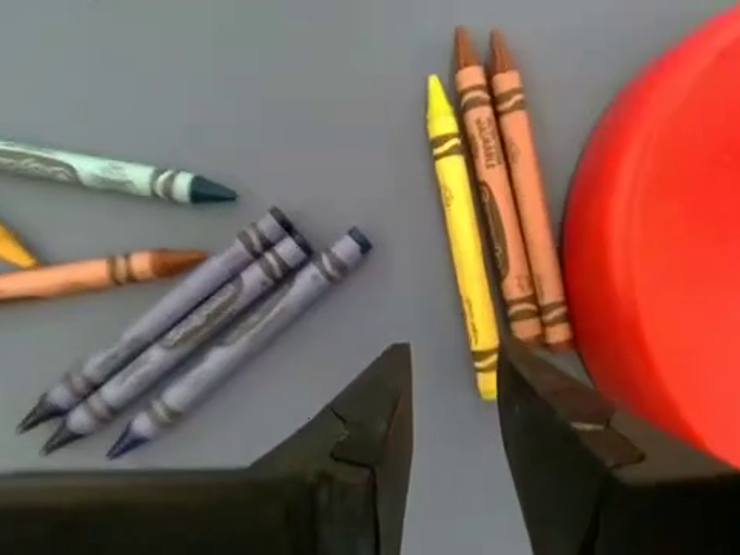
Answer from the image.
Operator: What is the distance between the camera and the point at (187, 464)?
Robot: 5.7 in
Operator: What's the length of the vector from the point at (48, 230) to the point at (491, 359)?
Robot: 5.1 in
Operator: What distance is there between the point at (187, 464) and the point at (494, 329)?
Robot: 3.7 in
